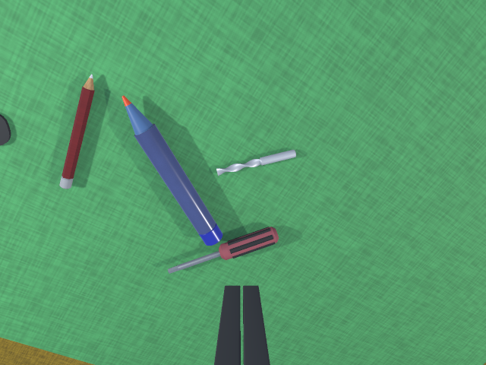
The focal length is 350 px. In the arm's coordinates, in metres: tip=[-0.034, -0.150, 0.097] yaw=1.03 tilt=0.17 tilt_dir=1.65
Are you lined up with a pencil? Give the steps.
Pencil: pixel (77, 133)
Where the gripper would land: (210, 143)
Offset right in the picture ≈ -0.101 m
Offset up in the picture ≈ 0.015 m
Picture right, in the arm's axes = (cos(yaw), sin(yaw)) = (cos(1.03), sin(1.03)) = (0.515, 0.857)
Picture up, in the arm's axes = (-sin(yaw), cos(yaw)) = (-0.857, 0.515)
Move = offset right × picture right + offset up × picture up = -0.101 × (0.515, 0.857) + 0.015 × (-0.857, 0.515) = (-0.065, -0.079) m
Goal = tip + move = (-0.034, -0.150) + (-0.065, -0.079) = (-0.099, -0.229) m
Length of the move = √((-0.065)² + (-0.079)²) = 0.102 m
Lined up (within 0.02 m)? 0.102 ≥ 0.02, so no
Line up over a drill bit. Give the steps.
Drill bit: pixel (259, 161)
Where the gripper would land: (210, 143)
Offset right in the picture ≈ 0.040 m
Offset up in the picture ≈ -0.017 m
Picture right, in the arm's axes = (cos(yaw), sin(yaw)) = (cos(1.03), sin(1.03)) = (0.515, 0.857)
Picture up, in the arm's axes = (-sin(yaw), cos(yaw)) = (-0.857, 0.515)
Move = offset right × picture right + offset up × picture up = 0.040 × (0.515, 0.857) + (-0.017) × (-0.857, 0.515) = (0.035, 0.026) m
Goal = tip + move = (-0.034, -0.150) + (0.035, 0.026) = (0.001, -0.124) m
Length of the move = √(0.035² + 0.026²) = 0.044 m
Lined up before moving (within 0.02 m)? 0.044 ≥ 0.02, so no
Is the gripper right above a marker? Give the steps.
Marker: pixel (173, 175)
Where the gripper would land: (210, 143)
Offset right in the picture ≈ -0.032 m
Offset up in the picture ≈ -0.019 m
Picture right, in the arm's axes = (cos(yaw), sin(yaw)) = (cos(1.03), sin(1.03)) = (0.515, 0.857)
Picture up, in the arm's axes = (-sin(yaw), cos(yaw)) = (-0.857, 0.515)
Move = offset right × picture right + offset up × picture up = -0.032 × (0.515, 0.857) + (-0.019) × (-0.857, 0.515) = (0.000, -0.037) m
Goal = tip + move = (-0.034, -0.150) + (0.000, -0.037) = (-0.034, -0.187) m
Length of the move = √(0.000² + (-0.037)²) = 0.037 m
Lined up (within 0.02 m)? 0.037 ≥ 0.02, so no
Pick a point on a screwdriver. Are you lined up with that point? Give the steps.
Screwdriver: pixel (237, 247)
Where the gripper would land: (210, 143)
Offset right in the picture ≈ 0.019 m
Offset up in the picture ≈ -0.094 m
Picture right, in the arm's axes = (cos(yaw), sin(yaw)) = (cos(1.03), sin(1.03)) = (0.515, 0.857)
Picture up, in the arm's axes = (-sin(yaw), cos(yaw)) = (-0.857, 0.515)
Move = offset right × picture right + offset up × picture up = 0.019 × (0.515, 0.857) + (-0.094) × (-0.857, 0.515) = (0.090, -0.032) m
Goal = tip + move = (-0.034, -0.150) + (0.090, -0.032) = (0.056, -0.182) m
Length of the move = √(0.090² + (-0.032)²) = 0.096 m
Lined up (within 0.02 m)? 0.096 ≥ 0.02, so no
